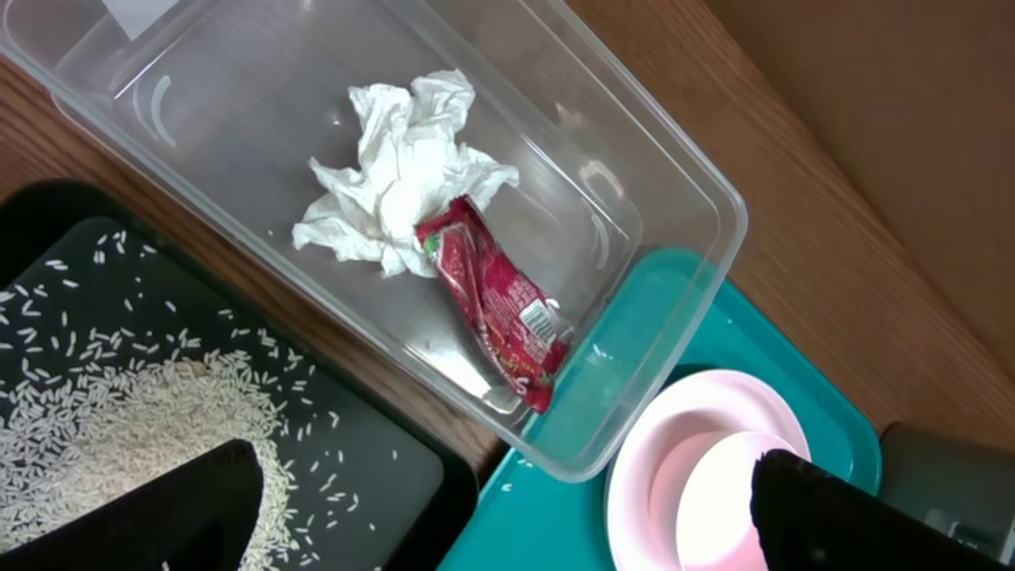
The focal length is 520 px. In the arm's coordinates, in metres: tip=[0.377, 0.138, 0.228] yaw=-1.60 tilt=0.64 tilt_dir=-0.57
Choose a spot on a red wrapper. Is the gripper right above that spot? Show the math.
Red wrapper: pixel (501, 302)
Spot straight below the gripper: (367, 371)
Gap right in the image ≈ 0.074 m
Gap up in the image ≈ 0.043 m
Image right, in the arm's axes = (cos(yaw), sin(yaw)) = (cos(-1.60), sin(-1.60)) = (-0.029, -1.000)
Image up, in the arm's axes = (-sin(yaw), cos(yaw)) = (1.000, -0.029)
Move = gap right × image right + gap up × image up = 0.074 × (-0.029, -1.000) + 0.043 × (1.000, -0.029) = (0.041, -0.075) m
New position = tip + move = (0.377, 0.138) + (0.041, -0.075) = (0.418, 0.063) m
Distance to move = √(0.041² + (-0.075)²) = 0.085 m
Lined up (within 0.02 m)? 0.085 ≥ 0.02, so no
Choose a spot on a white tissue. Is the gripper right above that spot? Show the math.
White tissue: pixel (421, 172)
Spot straight below the gripper: (367, 371)
Gap right in the image ≈ 0.019 m
Gap up in the image ≈ 0.111 m
Image right, in the arm's axes = (cos(yaw), sin(yaw)) = (cos(-1.60), sin(-1.60)) = (-0.029, -1.000)
Image up, in the arm's axes = (-sin(yaw), cos(yaw)) = (1.000, -0.029)
Move = gap right × image right + gap up × image up = 0.019 × (-0.029, -1.000) + 0.111 × (1.000, -0.029) = (0.110, -0.022) m
New position = tip + move = (0.377, 0.138) + (0.110, -0.022) = (0.487, 0.116) m
Distance to move = √(0.110² + (-0.022)²) = 0.112 m
Lined up (within 0.02 m)? 0.112 ≥ 0.02, so no
